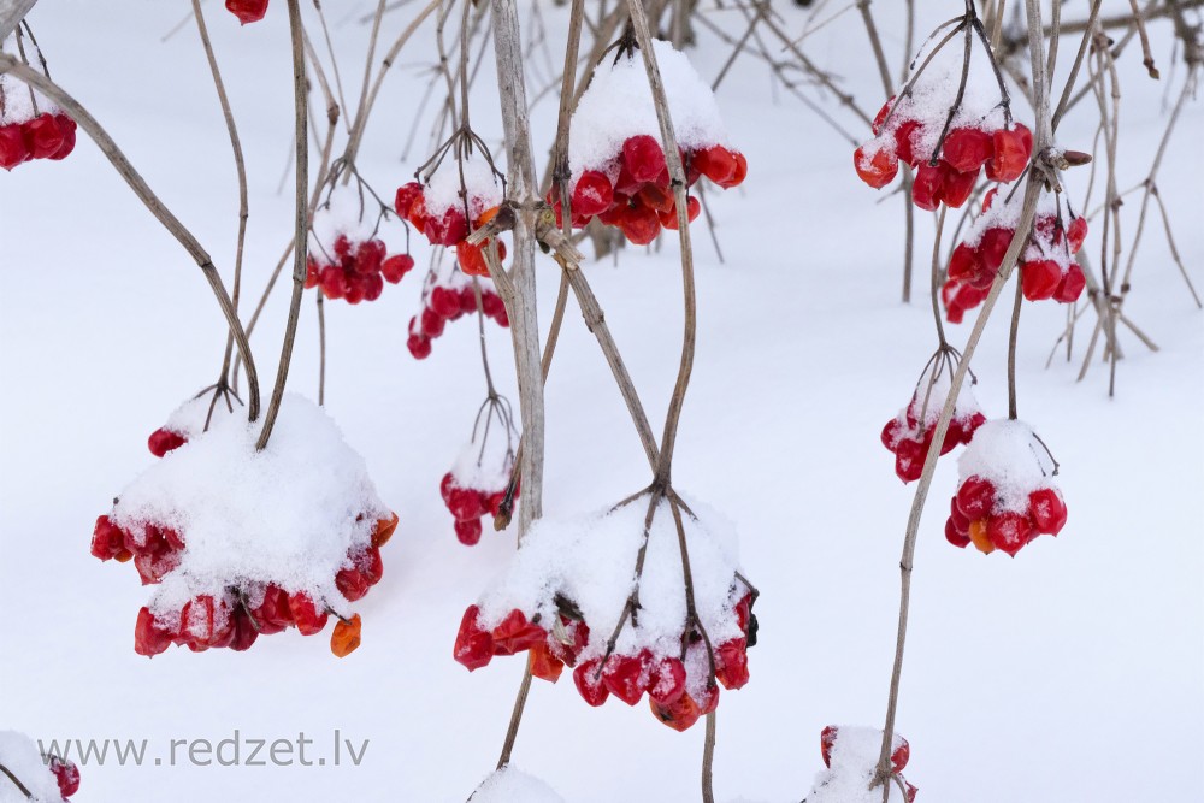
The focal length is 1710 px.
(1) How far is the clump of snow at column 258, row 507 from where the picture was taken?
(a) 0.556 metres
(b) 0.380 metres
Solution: b
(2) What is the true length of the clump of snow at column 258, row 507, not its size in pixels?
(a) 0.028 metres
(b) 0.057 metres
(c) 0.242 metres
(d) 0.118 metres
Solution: b
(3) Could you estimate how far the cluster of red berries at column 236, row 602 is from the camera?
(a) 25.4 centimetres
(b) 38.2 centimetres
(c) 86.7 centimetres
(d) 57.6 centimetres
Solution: b
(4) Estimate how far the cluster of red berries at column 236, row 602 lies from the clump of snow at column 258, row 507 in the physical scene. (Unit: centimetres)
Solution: 2.2 centimetres
